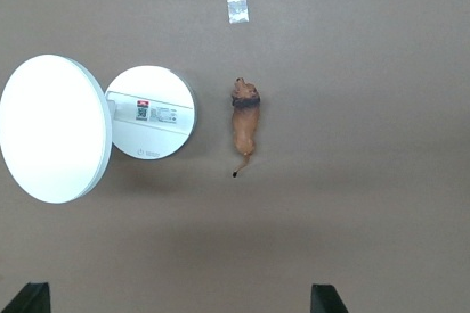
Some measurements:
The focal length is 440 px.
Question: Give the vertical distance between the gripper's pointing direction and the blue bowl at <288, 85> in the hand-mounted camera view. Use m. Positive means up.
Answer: not in the image

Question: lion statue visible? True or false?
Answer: true

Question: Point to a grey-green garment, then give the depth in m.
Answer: can't see any grey-green garment

